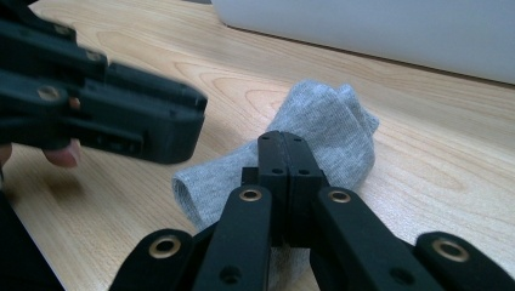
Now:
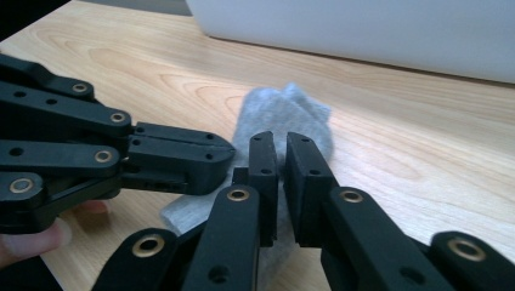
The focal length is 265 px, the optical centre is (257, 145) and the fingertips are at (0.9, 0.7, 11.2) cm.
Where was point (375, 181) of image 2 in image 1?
[413, 189]
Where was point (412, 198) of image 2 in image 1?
[455, 210]
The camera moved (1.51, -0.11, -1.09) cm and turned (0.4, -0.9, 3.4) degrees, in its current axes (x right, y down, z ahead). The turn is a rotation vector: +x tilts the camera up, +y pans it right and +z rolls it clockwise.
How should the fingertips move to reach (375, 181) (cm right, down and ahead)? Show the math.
Same point in image 1: (413, 189)
Lens distortion: small
Without the rotation = (413, 189) rotated by (-0.4, 0.9, -3.4) degrees = (421, 182)
Disparity in x = 421 − 375 = 46 px
Pixels from centre = 421 − 257 = 164 px
Depth = (focal length × move right − pixels from centre × move ahead) / disparity = (265 × 1.51 − 164 × (-1.09)) / 46 = (400.15 − (-178.76)) / 46 = 578.91 / 46 = 12.6 cm
Right of the camera = (x − centre x) × depth / focal length = (375 − 257) × 12.6 / 265 = 5.6 cm
Down from the camera = (y − centre y) × depth / focal length = (181 − 145) × 12.6 / 265 = 1.7 cm
From the fingertips = (right, down, depth) − fingertips = (5.6, 1.7, 12.6) − (0.9, 0.7, 11.2) = (4.7, 1.0, 1.4) cm
Between the fingers? maybe
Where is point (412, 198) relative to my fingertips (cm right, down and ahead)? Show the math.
Same point in image 1: (455, 210)
Lens distortion: small
Without the rotation = (455, 210) rotated by (-0.4, 0.9, -3.4) degrees = (466, 201)
Disparity in x = 466 − 412 = 54 px
Pixels from centre = 466 − 257 = 209 px
Depth = (focal length × move right − pixels from centre × move ahead) / disparity = (265 × 1.51 − 209 × (-1.09)) / 54 = (400.15 − (-227.81)) / 54 = 627.96 / 54 = 11.6 cm
Right of the camera = (x − centre x) × depth / focal length = (412 − 257) × 11.6 / 265 = 6.8 cm
Down from the camera = (y − centre y) × depth / focal length = (198 − 145) × 11.6 / 265 = 2.3 cm
From the fingertips = (right, down, depth) − fingertips = (6.8, 2.3, 11.6) − (0.9, 0.7, 11.2) = (5.9, 1.6, 0.4) cm
Between the fingers? no
